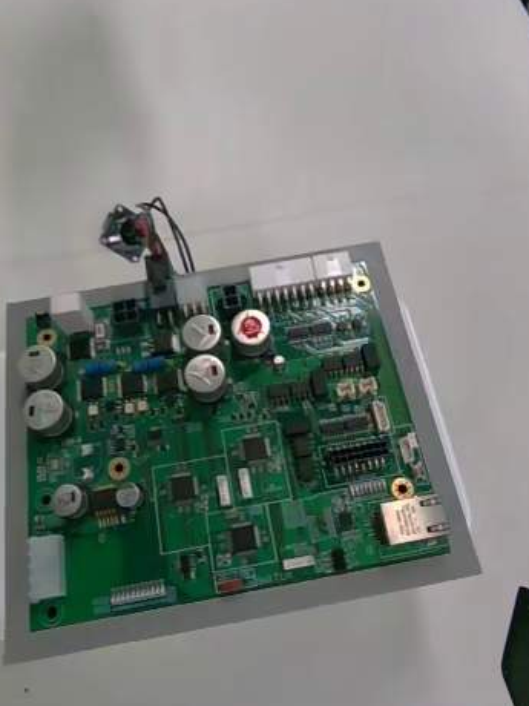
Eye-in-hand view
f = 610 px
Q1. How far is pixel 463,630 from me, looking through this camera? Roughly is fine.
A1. Depth: 37 cm.

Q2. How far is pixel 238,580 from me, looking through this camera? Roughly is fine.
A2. Depth: 25 cm.

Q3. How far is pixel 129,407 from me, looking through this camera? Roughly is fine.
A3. Depth: 28 cm.

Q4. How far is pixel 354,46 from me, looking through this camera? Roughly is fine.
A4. Depth: 57 cm.

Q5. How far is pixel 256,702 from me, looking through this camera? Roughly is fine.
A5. Depth: 36 cm.

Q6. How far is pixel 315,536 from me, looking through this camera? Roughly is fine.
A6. Depth: 26 cm.

